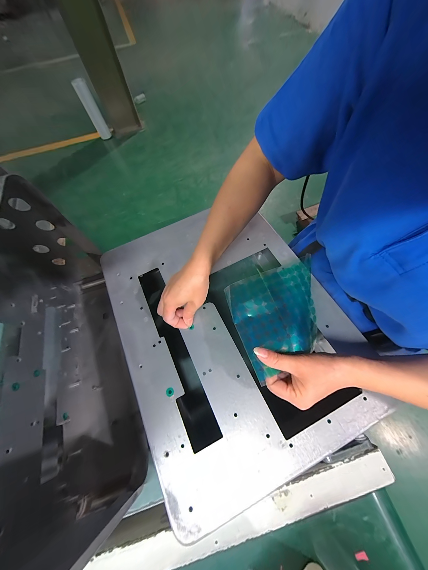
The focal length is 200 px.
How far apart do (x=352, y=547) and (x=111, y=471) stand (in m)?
0.408

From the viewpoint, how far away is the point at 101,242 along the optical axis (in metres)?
1.569

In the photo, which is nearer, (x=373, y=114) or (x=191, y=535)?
(x=373, y=114)

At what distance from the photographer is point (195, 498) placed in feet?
0.793

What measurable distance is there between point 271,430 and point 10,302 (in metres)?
0.458

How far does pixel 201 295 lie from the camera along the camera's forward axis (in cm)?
29.1

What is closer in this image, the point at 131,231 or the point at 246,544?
the point at 246,544

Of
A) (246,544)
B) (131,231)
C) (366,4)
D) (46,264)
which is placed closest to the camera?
(366,4)

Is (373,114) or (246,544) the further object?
(246,544)

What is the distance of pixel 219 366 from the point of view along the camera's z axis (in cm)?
30.2

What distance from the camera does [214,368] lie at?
0.990 feet

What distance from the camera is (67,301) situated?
0.470 meters

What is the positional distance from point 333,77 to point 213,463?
444 mm

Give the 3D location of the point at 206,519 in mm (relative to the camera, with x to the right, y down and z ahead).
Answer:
(-9, 275, 233)

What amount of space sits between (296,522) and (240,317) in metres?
0.343

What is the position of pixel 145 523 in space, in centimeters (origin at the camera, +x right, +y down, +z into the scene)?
(-11.5, 40.2, 33.5)

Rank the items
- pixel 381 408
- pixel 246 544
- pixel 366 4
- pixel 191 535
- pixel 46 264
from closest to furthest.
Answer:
pixel 366 4 → pixel 191 535 → pixel 381 408 → pixel 246 544 → pixel 46 264

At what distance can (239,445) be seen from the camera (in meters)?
0.260

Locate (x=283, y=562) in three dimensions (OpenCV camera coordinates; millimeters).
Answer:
(106, 422, 300)

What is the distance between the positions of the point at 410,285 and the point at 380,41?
0.200 metres

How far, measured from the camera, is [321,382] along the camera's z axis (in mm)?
221

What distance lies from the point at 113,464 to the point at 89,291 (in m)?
0.387

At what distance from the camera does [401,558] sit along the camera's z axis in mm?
295
